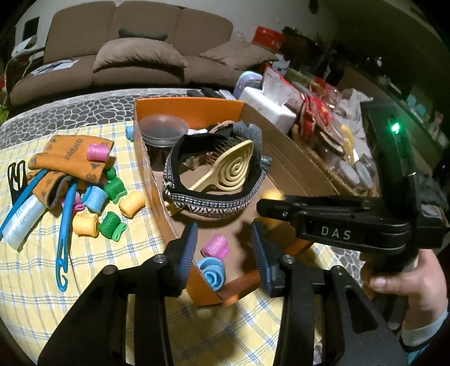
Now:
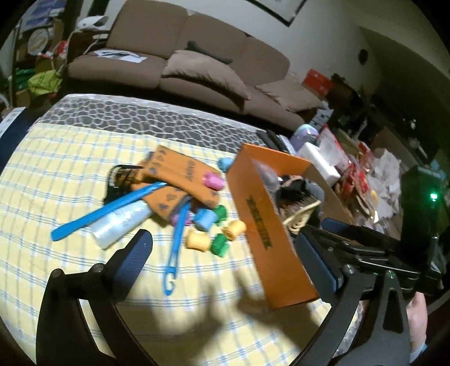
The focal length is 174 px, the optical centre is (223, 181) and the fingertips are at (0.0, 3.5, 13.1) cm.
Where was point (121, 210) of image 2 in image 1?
[20, 209]
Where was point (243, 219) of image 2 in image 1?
[146, 189]
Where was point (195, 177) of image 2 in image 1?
[76, 154]
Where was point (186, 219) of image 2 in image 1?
[74, 203]
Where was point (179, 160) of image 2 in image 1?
[68, 142]
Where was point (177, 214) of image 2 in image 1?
[64, 199]
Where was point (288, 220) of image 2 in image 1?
[207, 175]
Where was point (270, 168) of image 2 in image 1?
[180, 119]
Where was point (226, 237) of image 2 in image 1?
[123, 215]
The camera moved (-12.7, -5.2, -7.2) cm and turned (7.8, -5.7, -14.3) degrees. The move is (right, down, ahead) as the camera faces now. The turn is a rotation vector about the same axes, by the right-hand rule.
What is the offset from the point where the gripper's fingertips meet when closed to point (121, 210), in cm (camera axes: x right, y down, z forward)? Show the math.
Match in image 1: (20, 209)
Lens distortion: too large to triangulate
Estimated depth ≈ 19.6 cm
Right of the camera ≈ -13.2 cm
Down from the camera ≈ 3.7 cm
Offset = (right, down, depth) - fingertips = (-13.2, 3.7, 19.6) - (0.0, 3.5, 13.1) = (-13.2, 0.2, 6.5) cm
Would the fingertips close on that exact spot? no
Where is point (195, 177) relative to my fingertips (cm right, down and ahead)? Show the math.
Match in image 1: (76, 154)
Lens distortion: too large to triangulate
Estimated depth ≈ 27.0 cm
Right of the camera = (x - centre x) × depth / focal length = (195 - 223) × 27.0 / 174 = -4.3 cm
Down from the camera = (y - centre y) × depth / focal length = (177 - 181) × 27.0 / 174 = -0.6 cm
Offset = (right, down, depth) - fingertips = (-4.3, -0.6, 27.0) - (0.0, 3.5, 13.1) = (-4.3, -4.1, 13.9) cm
Would the fingertips close on that exact spot? no
